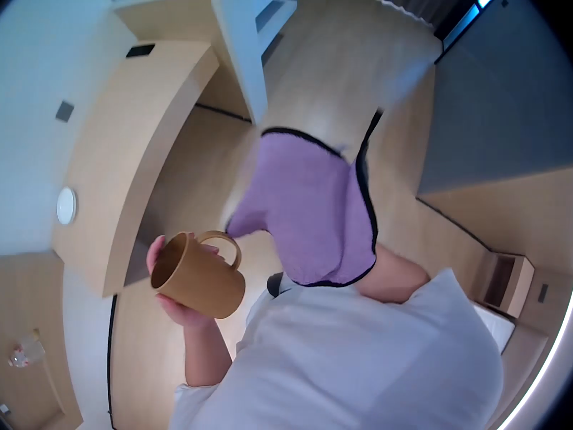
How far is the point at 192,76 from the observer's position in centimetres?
69.2

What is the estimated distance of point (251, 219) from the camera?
0.258 metres

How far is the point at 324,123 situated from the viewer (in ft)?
5.135

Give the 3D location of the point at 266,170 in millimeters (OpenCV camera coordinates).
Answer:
(-20, -44, 213)

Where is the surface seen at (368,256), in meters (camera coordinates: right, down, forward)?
(0.107, 0.054, 0.268)

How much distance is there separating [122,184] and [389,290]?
83.0cm

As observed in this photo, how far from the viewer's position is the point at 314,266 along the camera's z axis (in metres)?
0.254

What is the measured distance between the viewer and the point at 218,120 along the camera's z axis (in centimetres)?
147.6

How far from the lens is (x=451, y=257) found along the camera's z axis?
1152mm

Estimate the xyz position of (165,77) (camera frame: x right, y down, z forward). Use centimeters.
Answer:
(-42.0, -49.4, 58.9)

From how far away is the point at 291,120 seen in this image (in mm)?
1573

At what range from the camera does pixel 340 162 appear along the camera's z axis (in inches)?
10.50

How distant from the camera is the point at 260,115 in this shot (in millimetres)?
1372
